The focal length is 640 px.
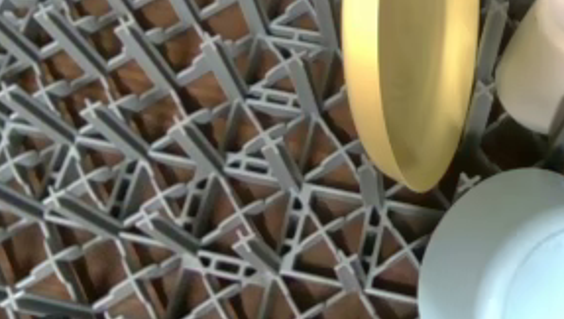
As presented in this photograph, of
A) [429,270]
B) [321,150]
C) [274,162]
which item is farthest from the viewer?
[321,150]

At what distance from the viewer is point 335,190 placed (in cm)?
41.1

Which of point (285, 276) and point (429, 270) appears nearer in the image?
point (429, 270)

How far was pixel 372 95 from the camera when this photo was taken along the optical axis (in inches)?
10.65

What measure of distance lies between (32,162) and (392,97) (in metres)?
0.26

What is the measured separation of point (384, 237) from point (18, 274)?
0.777 feet

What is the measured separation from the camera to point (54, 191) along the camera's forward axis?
45.3 cm

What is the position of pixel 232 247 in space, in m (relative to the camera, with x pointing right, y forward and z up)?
(-0.027, 0.387, -0.051)

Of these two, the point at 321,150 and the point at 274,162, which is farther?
the point at 321,150

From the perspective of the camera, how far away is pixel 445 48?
391 mm

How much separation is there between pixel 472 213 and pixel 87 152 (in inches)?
10.84

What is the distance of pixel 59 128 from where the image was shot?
0.45 m

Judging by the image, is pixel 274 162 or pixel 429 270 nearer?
pixel 429 270

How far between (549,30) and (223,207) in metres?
0.23

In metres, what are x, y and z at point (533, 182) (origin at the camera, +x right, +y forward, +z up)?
(0.125, 0.306, -0.012)

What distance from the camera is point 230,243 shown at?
0.42 metres

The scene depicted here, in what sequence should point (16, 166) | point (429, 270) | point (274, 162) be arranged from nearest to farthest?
point (429, 270)
point (274, 162)
point (16, 166)

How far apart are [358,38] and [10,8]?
341mm

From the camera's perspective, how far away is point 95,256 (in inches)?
17.02

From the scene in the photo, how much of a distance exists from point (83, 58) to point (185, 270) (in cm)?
16.5

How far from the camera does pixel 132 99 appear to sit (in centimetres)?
45.8

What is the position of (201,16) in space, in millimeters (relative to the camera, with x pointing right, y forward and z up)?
(-57, 473, 105)

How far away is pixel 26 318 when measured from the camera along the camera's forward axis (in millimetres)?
429
